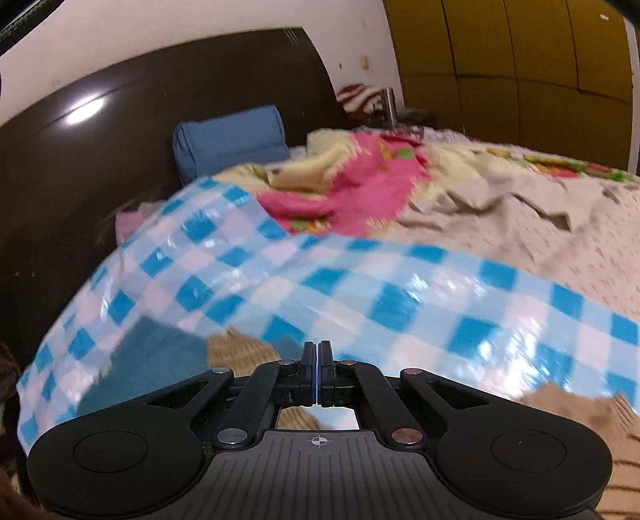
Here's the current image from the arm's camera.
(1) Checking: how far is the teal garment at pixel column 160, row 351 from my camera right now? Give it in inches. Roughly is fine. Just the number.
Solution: 13
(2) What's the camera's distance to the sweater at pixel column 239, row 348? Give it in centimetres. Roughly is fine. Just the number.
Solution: 34
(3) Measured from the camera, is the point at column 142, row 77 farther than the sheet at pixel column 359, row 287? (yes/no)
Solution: Yes.
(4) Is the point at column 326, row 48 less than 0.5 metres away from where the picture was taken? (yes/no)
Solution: No.
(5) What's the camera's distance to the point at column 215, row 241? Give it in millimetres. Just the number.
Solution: 556
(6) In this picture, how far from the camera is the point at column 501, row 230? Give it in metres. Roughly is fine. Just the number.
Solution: 0.43
